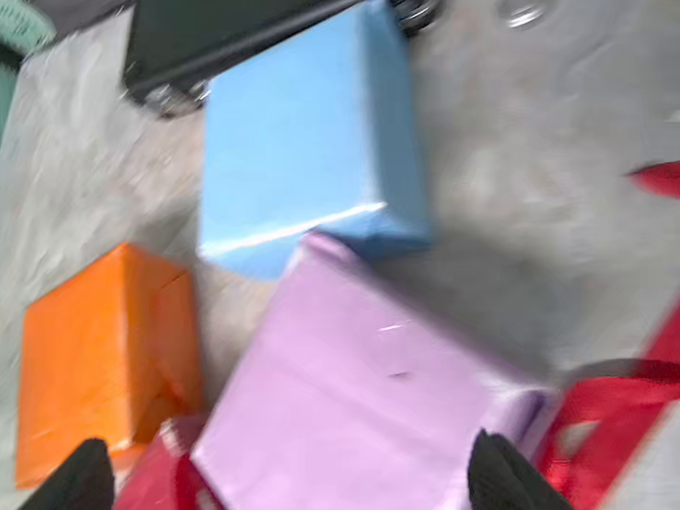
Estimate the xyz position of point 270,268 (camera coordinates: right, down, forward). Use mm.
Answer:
(-48, 7, 334)

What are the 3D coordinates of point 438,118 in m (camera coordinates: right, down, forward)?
(0.067, -0.089, 0.342)

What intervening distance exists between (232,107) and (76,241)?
0.978 feet

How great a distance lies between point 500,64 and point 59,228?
1.593 feet

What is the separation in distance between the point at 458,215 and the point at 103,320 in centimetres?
25.9

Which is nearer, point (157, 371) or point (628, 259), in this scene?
point (628, 259)

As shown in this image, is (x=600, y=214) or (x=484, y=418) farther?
(x=600, y=214)

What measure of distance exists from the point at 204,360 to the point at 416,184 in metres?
0.214

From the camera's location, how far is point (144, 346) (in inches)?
13.88

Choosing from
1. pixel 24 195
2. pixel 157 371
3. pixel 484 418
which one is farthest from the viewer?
pixel 24 195

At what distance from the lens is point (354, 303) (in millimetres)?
256

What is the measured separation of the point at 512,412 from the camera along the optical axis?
221 millimetres

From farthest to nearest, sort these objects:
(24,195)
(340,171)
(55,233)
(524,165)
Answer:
(24,195) → (55,233) → (524,165) → (340,171)

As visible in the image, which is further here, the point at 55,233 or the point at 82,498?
the point at 55,233

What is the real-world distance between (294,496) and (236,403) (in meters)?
0.054

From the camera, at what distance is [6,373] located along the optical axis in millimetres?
520

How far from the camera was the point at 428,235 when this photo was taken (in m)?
0.324

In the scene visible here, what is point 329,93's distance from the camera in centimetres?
28.9

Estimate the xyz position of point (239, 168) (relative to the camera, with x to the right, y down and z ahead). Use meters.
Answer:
(-0.066, -0.054, 0.312)

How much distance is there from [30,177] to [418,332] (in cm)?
57.8

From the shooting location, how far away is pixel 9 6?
614 millimetres

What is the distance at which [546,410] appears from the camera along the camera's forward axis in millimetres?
234

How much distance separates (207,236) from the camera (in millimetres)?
314
